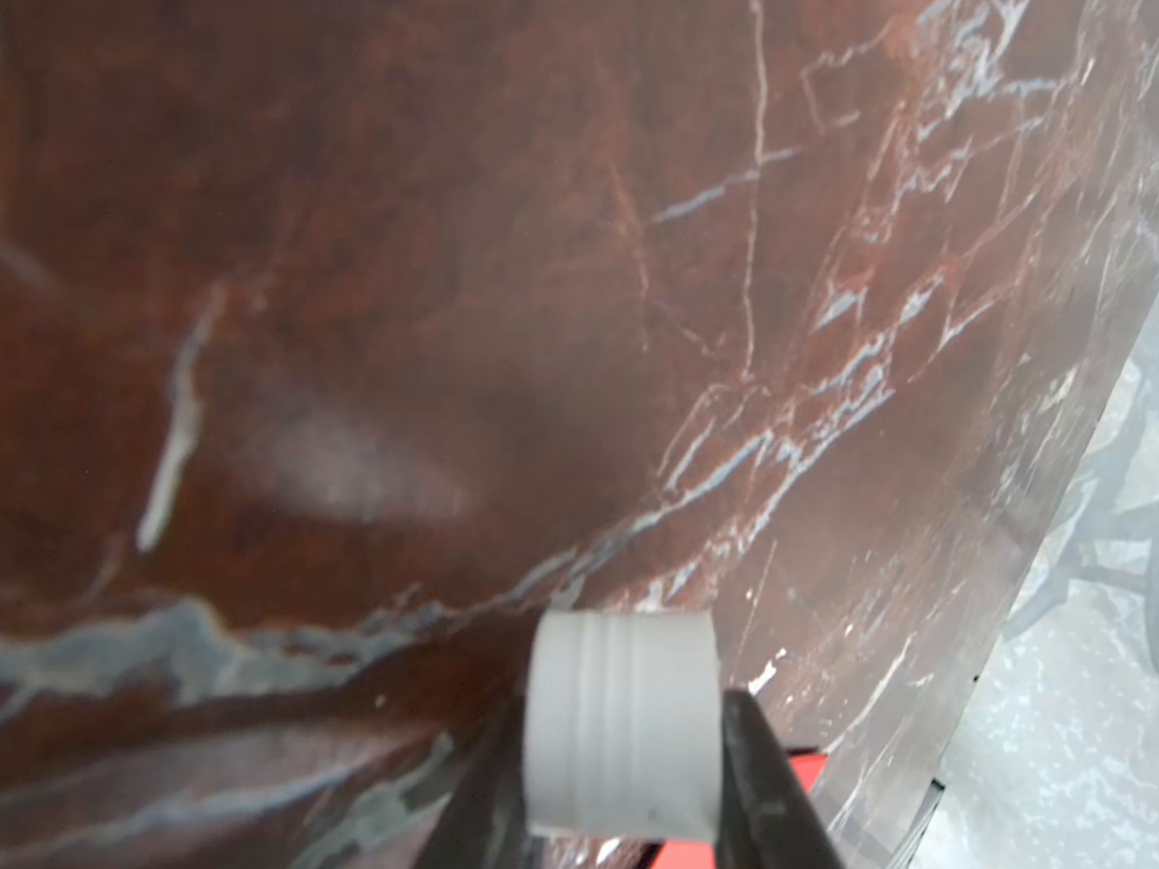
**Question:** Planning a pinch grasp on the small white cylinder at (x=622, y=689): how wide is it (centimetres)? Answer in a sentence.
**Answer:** A grasp on the small white cylinder at (x=622, y=689) requires a jaw opening of about 2.2 cm.

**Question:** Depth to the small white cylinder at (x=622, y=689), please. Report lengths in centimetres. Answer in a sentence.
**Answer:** The small white cylinder at (x=622, y=689) has a depth from the camera of 7.8 cm.

